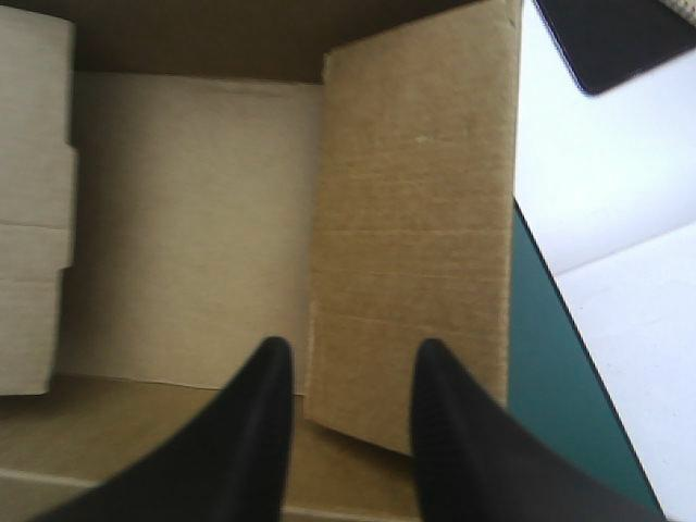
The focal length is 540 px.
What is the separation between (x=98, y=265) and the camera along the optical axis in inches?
11.92

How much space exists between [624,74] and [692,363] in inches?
6.66

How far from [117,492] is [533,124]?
0.30 meters

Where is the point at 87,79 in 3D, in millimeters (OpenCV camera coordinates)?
(-148, -89, 310)

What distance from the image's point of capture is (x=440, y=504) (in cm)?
8.6

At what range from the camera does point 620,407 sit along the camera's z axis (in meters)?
0.31

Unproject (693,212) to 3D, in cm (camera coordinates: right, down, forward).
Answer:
(19.6, -1.3, 30.6)

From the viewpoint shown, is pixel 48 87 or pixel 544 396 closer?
pixel 48 87

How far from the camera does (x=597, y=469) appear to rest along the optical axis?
0.30 metres

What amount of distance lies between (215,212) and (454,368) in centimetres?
22.2

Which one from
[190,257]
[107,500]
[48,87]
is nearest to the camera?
[107,500]

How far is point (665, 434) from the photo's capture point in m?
0.30

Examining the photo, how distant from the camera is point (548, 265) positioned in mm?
312

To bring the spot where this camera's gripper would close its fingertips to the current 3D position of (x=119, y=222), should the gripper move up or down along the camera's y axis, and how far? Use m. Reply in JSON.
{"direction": "up", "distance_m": 0.040}

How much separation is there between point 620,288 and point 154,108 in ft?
0.93

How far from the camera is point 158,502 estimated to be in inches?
2.43

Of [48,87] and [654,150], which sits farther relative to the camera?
[654,150]

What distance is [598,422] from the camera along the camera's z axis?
1.004 ft

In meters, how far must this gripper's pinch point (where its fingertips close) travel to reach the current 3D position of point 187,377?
0.20

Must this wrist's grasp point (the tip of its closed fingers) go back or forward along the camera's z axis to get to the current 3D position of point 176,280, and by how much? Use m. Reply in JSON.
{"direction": "forward", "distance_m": 0.177}

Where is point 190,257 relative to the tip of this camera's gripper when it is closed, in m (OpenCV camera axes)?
(-0.088, -0.020, 0.177)

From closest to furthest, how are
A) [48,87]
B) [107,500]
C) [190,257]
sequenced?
[107,500], [48,87], [190,257]

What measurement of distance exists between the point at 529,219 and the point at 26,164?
26.1cm

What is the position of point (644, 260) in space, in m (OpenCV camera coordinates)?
(0.169, 0.014, 0.309)

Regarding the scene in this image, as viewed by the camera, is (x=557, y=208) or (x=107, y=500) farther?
(x=557, y=208)

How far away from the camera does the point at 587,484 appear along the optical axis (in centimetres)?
6.9

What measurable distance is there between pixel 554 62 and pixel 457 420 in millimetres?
287
